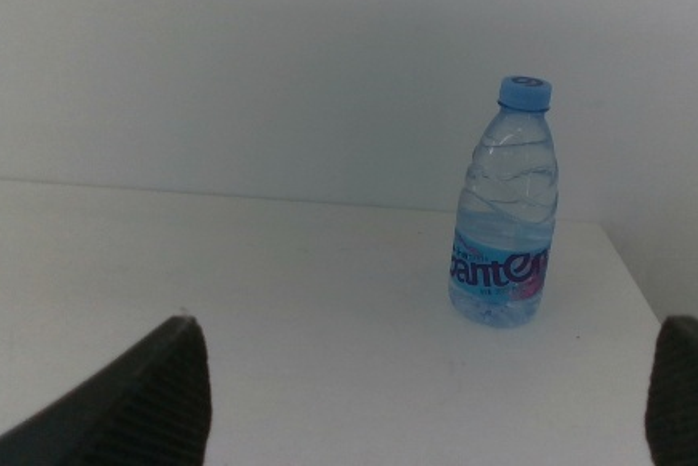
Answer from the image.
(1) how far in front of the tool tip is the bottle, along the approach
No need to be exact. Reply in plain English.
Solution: About 31 cm along the axis.
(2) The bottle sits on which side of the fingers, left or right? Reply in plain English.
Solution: The answer is right.
